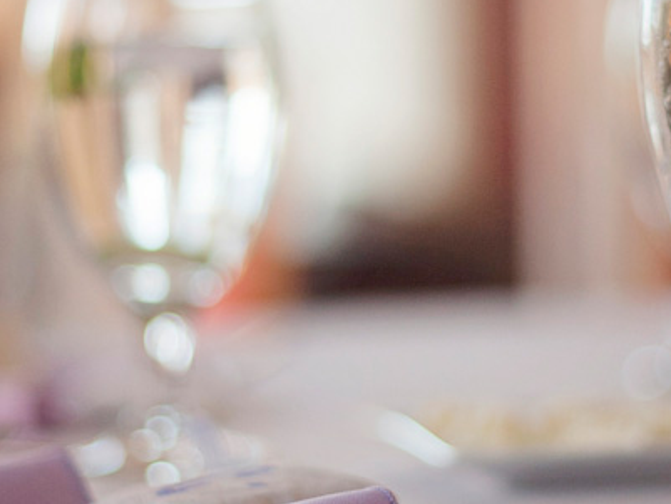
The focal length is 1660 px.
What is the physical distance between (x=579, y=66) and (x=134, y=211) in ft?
15.5

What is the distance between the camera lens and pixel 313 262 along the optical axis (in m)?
5.67

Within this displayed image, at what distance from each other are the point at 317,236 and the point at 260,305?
3.04ft

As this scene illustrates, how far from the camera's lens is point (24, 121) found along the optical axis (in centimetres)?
420

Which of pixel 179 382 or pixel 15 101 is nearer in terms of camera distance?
pixel 179 382

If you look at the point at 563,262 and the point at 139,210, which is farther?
the point at 563,262

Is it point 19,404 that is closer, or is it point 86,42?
point 86,42

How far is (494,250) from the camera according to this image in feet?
20.0

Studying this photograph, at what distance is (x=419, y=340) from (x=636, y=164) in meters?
0.25

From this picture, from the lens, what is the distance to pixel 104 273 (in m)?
0.85

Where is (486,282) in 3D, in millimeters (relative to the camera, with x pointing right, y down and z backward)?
(550, 109, -6033)

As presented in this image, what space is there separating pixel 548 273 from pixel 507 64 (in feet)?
2.85

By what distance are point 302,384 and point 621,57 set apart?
0.39 meters

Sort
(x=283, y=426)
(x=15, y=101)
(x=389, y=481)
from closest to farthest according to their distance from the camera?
1. (x=389, y=481)
2. (x=283, y=426)
3. (x=15, y=101)

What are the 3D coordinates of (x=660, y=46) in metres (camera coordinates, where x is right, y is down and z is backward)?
(0.11, -0.07, -0.55)

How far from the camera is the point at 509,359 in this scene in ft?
4.31

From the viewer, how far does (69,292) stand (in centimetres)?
440

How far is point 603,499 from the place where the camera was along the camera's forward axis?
0.67 m

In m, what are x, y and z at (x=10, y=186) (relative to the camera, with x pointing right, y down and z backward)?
(-0.83, -0.17, -4.25)

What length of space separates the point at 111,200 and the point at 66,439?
0.17m

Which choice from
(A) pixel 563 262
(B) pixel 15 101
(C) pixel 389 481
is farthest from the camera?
(A) pixel 563 262

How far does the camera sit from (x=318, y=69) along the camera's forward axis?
5.55m

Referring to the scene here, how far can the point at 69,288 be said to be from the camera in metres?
4.39
